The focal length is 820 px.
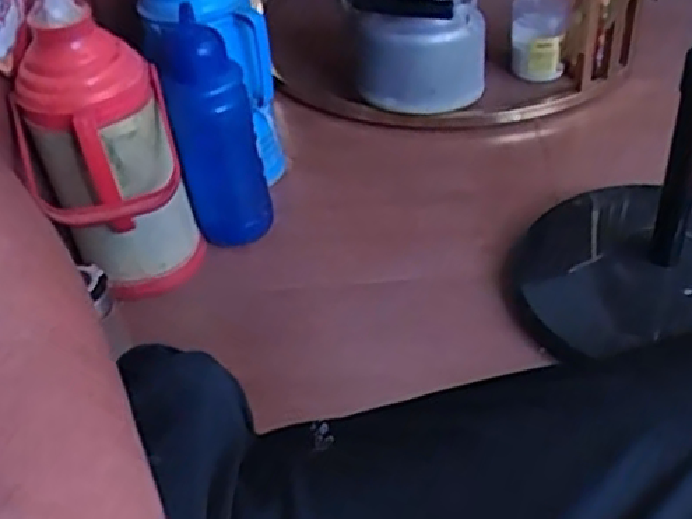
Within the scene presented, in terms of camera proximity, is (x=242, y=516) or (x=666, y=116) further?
(x=666, y=116)

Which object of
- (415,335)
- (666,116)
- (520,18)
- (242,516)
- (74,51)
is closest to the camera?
(242,516)

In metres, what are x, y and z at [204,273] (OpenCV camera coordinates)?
(-0.198, 0.020, 1.190)

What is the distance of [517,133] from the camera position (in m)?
1.335

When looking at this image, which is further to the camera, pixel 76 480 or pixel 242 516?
pixel 242 516

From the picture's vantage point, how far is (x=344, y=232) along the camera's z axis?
3.965 ft

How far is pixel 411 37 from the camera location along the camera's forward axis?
1258 mm

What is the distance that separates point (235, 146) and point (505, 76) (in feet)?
1.989

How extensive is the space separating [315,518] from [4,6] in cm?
85.3

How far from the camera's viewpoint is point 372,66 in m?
1.318

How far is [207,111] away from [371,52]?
0.361 m

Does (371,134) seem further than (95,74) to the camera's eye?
Yes

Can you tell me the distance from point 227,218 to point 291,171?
0.188m

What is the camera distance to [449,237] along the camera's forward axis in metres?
1.152

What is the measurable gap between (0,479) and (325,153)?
1.130 metres

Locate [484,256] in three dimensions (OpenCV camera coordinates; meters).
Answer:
(0.188, -0.004, 1.107)

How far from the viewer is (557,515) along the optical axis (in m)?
0.300

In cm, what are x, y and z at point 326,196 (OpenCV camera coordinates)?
(-2.8, -9.6, 126.4)

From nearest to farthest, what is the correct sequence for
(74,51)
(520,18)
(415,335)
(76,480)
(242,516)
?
(76,480) → (242,516) → (74,51) → (415,335) → (520,18)

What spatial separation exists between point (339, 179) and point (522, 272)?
327 millimetres

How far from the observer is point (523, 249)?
114.7 cm

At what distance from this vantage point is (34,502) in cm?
23.3

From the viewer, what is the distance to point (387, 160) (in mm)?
1300
